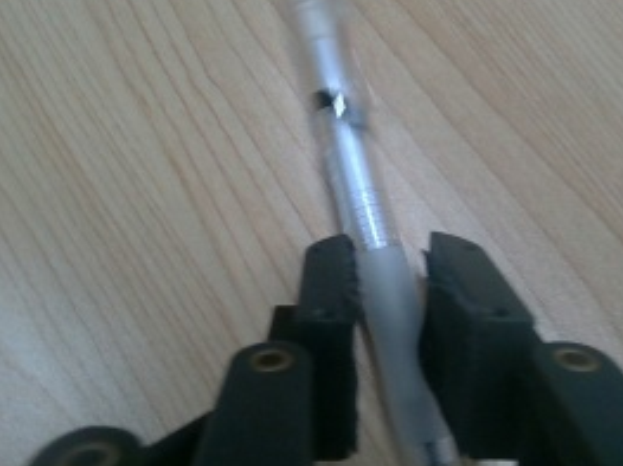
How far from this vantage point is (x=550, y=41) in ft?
0.443

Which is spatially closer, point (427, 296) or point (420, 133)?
point (427, 296)

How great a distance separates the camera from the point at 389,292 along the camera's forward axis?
0.094 metres

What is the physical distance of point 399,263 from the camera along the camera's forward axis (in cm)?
9.7

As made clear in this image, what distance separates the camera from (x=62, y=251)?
0.410ft

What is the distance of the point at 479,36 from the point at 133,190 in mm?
99

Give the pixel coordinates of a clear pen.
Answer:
(365,218)

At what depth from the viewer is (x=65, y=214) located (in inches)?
5.07

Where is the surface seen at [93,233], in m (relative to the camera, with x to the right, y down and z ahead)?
(-0.052, 0.000, 0.126)

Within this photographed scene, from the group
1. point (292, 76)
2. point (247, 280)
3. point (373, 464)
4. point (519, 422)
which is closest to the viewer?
point (519, 422)

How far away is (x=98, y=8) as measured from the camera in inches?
6.04

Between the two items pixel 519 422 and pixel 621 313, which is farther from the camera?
pixel 621 313

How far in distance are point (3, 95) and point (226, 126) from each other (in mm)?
63

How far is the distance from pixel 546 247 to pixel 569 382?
58 mm

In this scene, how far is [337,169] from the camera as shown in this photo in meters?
0.125

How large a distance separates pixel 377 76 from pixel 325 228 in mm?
46

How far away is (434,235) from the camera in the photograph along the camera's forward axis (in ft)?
0.323

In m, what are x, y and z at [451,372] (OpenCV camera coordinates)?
(0.021, 0.021, 0.076)
